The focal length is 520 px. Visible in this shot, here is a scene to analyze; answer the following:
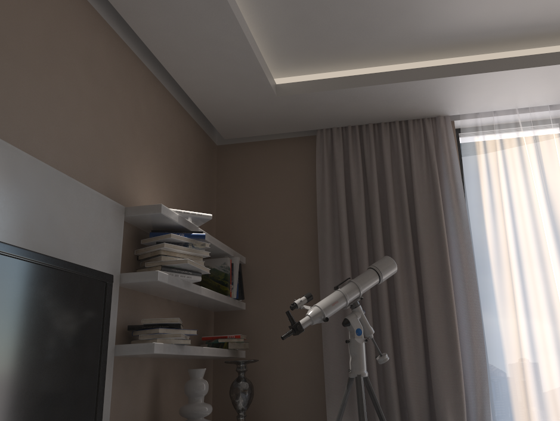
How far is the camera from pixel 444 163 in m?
3.59

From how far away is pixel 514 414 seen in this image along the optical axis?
10.1 feet

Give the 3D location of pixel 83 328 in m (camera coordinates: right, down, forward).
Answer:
(-0.71, 0.43, 2.03)

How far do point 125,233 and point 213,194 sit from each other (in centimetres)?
131

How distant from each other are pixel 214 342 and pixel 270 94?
1626 mm

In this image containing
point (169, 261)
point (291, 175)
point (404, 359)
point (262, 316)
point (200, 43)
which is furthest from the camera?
point (291, 175)

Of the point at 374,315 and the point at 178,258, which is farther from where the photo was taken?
the point at 374,315

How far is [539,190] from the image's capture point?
3480 millimetres

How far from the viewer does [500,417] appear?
312 cm

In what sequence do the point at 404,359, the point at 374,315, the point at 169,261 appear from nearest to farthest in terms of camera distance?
the point at 169,261 < the point at 404,359 < the point at 374,315

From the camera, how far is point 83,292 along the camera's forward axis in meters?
2.05

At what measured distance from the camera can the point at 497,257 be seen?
11.0 ft

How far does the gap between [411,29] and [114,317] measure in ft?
7.38

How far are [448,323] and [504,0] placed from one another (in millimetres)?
1935

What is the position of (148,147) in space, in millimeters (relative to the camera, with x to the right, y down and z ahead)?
(-734, -353, 3064)

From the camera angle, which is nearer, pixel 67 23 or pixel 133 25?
pixel 67 23

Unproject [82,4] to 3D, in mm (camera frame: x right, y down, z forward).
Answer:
(-906, -952, 2550)

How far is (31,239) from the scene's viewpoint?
202 centimetres

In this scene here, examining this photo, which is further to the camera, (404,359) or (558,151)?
(558,151)

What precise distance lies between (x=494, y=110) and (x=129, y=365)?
2.86m

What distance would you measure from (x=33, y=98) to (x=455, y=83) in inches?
93.9

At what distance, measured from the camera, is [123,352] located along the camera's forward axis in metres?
2.47

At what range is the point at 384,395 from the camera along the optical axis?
10.7ft
